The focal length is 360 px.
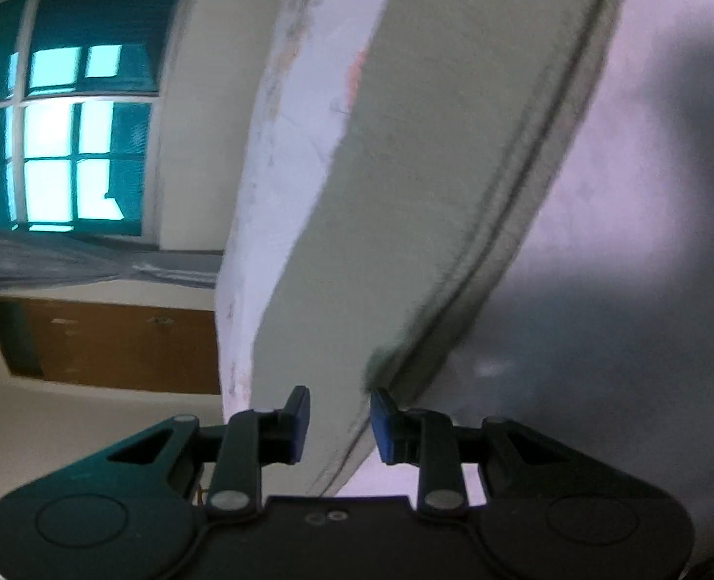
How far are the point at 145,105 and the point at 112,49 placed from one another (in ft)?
1.279

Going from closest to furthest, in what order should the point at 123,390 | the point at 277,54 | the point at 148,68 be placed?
the point at 277,54 → the point at 148,68 → the point at 123,390

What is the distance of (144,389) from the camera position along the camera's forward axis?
7.931ft

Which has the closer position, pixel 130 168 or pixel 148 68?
pixel 148 68

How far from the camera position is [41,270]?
1478 mm

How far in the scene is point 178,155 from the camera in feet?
5.219

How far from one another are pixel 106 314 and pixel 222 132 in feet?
4.524

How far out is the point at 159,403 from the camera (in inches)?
97.75

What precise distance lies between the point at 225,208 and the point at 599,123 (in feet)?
6.331

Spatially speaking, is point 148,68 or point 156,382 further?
point 156,382

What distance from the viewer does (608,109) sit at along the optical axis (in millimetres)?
76

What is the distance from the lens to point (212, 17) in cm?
122.8

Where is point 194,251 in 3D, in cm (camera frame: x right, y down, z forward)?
(-91.8, -23.0, 191.7)

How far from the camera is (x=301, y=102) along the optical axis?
42.1 cm

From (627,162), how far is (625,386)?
0.196 ft

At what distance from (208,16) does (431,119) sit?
1.747 meters

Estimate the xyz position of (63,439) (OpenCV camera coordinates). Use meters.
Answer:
(-2.170, 1.072, 1.867)

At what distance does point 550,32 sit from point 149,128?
1910 mm

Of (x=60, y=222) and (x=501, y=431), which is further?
(x=60, y=222)

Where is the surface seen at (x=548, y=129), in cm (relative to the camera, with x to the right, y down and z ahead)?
(6.3, -5.3, 9.9)

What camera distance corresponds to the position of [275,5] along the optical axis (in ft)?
4.160

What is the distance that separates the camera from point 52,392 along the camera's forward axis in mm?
2081

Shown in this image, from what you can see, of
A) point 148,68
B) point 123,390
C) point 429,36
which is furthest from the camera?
point 123,390
